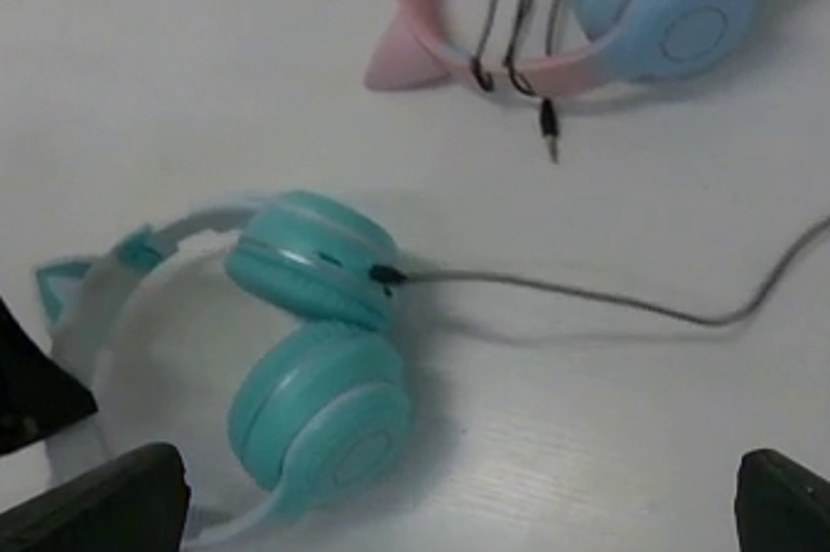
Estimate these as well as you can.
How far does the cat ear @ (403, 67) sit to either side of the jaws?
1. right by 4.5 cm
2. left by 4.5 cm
2

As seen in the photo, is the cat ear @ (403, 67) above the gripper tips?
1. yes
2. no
1

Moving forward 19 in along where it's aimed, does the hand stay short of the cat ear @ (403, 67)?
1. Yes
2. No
2

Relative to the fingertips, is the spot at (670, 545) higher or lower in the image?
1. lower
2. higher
1

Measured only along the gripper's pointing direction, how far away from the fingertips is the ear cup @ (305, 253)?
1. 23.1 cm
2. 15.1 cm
1

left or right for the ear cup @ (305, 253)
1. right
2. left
2

